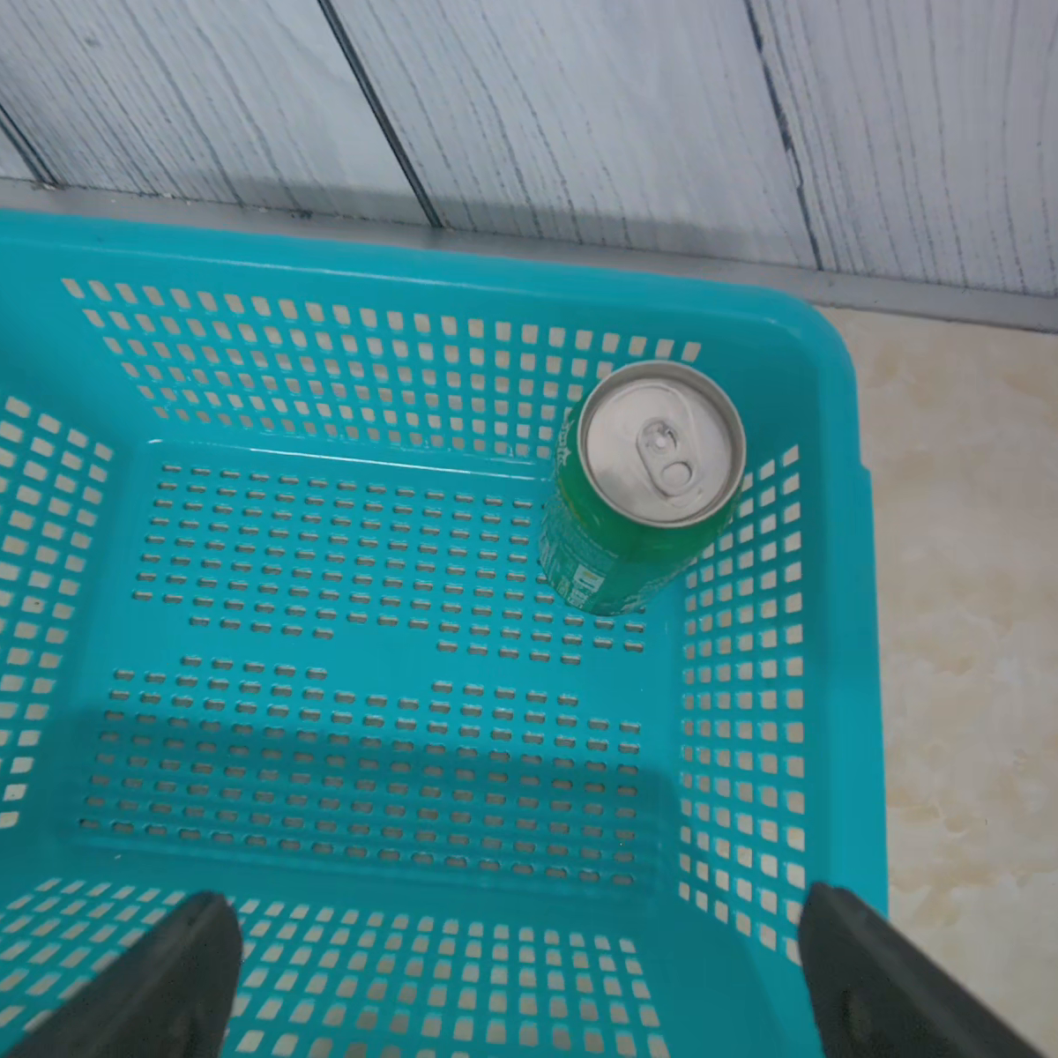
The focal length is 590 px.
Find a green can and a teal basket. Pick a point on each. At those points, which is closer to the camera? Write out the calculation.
Green can: at (653, 438), depth ≈ 19.3 cm
Teal basket: at (154, 637), depth ≈ 28.6 cm
Compare the depths: 19.3 < 28.6
Answer: green can
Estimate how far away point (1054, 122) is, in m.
0.247
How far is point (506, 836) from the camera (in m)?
0.271
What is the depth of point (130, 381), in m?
0.271
